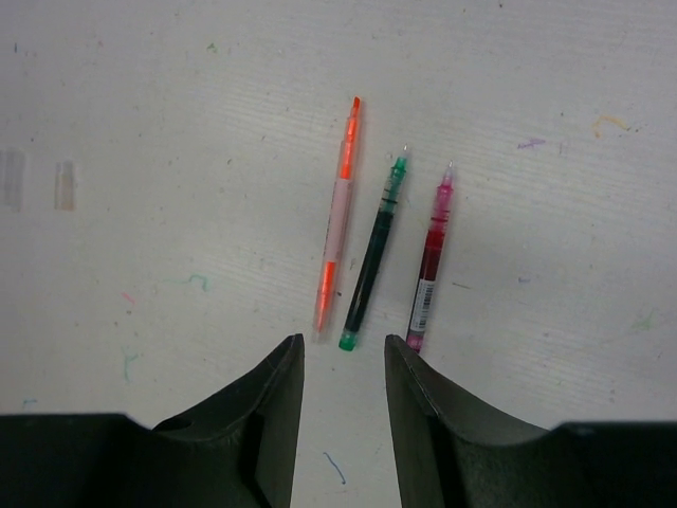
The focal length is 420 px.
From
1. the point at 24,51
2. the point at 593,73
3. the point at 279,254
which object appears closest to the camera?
the point at 593,73

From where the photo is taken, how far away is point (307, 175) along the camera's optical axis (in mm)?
248

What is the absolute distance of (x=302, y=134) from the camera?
0.245 m

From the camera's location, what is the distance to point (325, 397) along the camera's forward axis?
10.39 inches

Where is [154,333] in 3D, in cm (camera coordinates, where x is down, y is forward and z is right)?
(5.2, 29.2, -13.6)

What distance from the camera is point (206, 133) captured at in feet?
0.858

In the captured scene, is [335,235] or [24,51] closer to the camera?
[335,235]

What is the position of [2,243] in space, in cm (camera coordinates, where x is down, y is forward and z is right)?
(-1.3, 31.9, -26.8)

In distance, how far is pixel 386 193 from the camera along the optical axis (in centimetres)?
23.1

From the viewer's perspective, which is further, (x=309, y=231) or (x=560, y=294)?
(x=309, y=231)

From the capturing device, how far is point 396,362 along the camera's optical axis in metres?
0.115

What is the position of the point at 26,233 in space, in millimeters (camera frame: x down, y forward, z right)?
(-21, 311, -242)

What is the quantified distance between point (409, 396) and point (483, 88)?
0.604 feet

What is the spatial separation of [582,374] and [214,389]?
22.9cm

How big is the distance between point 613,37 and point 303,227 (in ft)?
0.611

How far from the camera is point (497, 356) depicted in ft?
0.763

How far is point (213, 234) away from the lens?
0.270m

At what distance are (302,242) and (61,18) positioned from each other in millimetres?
227

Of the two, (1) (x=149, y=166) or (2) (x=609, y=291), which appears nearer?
(2) (x=609, y=291)

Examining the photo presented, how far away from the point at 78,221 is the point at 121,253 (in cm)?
4.2

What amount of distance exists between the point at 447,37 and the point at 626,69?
0.088m

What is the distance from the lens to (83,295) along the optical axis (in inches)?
12.01

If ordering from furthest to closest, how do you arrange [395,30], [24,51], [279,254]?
[24,51] → [279,254] → [395,30]
